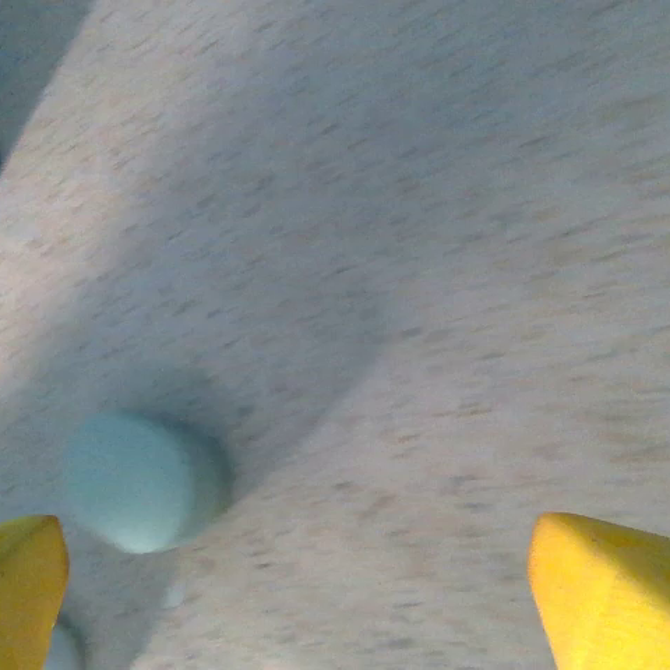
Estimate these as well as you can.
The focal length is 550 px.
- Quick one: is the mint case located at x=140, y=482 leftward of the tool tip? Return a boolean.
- true
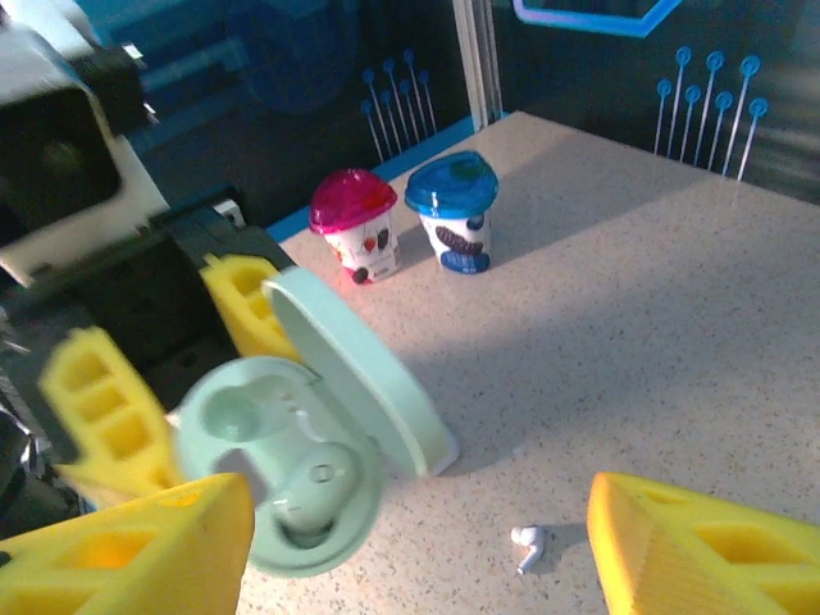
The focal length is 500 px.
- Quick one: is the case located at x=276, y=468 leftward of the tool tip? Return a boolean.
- true
